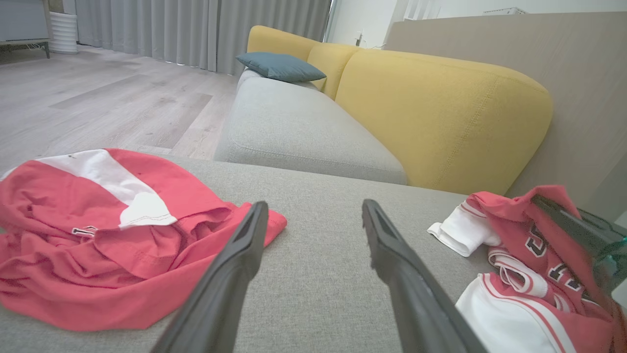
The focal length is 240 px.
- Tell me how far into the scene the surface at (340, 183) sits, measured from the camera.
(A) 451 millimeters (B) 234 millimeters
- (A) 451 millimeters
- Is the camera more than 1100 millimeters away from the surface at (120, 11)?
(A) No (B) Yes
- (B) Yes
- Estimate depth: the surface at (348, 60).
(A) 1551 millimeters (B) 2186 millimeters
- (A) 1551 millimeters
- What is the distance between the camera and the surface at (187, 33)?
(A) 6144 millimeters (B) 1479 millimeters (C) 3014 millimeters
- (C) 3014 millimeters
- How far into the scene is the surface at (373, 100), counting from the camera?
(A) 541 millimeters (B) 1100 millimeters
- (B) 1100 millimeters
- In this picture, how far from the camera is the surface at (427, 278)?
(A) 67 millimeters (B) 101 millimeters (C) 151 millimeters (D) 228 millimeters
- (A) 67 millimeters
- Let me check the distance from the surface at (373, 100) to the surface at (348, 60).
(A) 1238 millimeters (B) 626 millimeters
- (B) 626 millimeters
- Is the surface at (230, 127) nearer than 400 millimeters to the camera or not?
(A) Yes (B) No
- (B) No
